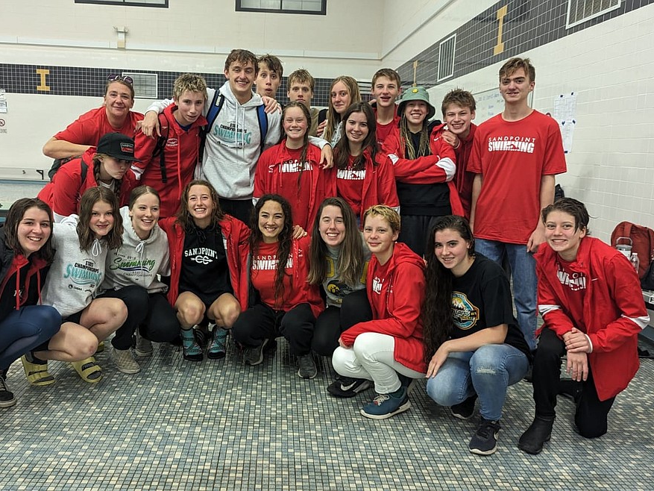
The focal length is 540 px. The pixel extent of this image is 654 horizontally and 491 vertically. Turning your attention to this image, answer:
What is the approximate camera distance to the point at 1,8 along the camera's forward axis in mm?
9361

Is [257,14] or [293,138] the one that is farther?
[257,14]

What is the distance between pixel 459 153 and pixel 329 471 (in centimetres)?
210

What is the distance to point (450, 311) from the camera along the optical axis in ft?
7.92

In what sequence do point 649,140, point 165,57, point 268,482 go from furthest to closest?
point 165,57 → point 649,140 → point 268,482

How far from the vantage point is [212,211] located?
2.99 meters

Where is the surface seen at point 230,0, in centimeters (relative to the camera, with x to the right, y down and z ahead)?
(-180, -456, 993)

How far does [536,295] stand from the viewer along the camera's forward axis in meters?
3.12

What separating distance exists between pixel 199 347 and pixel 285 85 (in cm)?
776

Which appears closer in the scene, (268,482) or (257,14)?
(268,482)

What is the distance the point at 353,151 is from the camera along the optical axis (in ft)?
10.2

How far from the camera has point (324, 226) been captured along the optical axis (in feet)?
8.96

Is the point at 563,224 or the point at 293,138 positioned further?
the point at 293,138

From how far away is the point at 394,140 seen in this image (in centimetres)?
322

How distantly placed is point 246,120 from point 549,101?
2.90 meters

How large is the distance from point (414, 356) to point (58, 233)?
1785 mm

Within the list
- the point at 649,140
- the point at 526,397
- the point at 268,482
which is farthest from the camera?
the point at 649,140

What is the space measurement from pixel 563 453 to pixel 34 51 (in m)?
10.5

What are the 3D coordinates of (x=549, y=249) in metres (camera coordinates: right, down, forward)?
(1.01, 0.02, 2.49)

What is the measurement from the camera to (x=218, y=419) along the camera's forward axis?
7.73ft

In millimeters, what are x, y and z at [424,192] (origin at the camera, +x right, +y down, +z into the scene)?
(569, -312, 3167)

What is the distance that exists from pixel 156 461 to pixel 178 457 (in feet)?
0.27

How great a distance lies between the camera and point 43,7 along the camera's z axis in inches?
373
